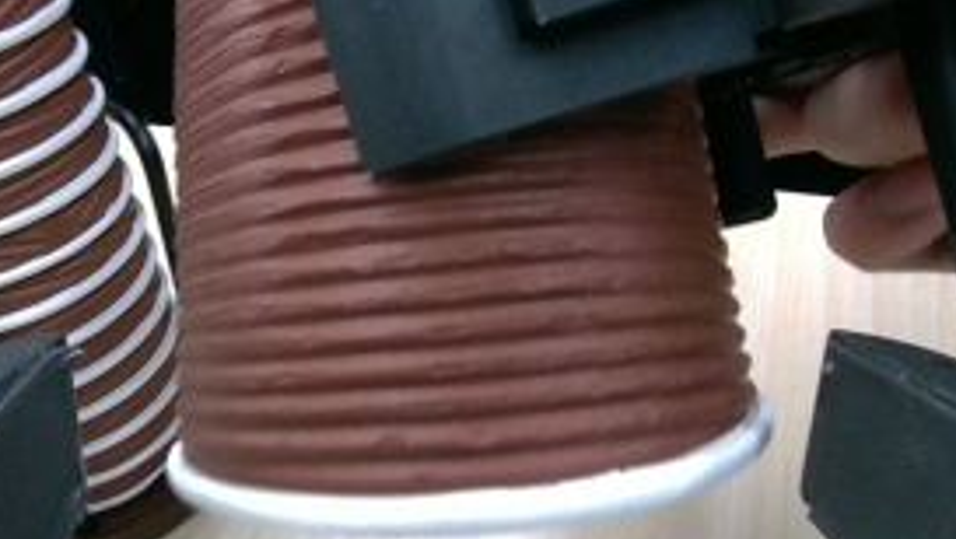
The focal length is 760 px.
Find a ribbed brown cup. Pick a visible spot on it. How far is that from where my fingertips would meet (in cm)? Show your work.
Where the fingertips would meet: pixel (446, 352), depth ≈ 11.4 cm
Ribbed brown cup: pixel (460, 327), depth ≈ 7.0 cm
Forward = object depth - fingertip depth = 7.0 - 11.4 = -4.4 cm
Right of the fingertips ≈ -0.2 cm
Down from the fingertips ≈ -0.5 cm
Distance = √(forward² + right² + down²) = √((-4.4)² + (-0.2)² + (-0.5)²) = 4.4 cm
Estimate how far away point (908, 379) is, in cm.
8.4
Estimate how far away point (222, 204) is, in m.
0.080
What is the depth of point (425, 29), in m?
0.062
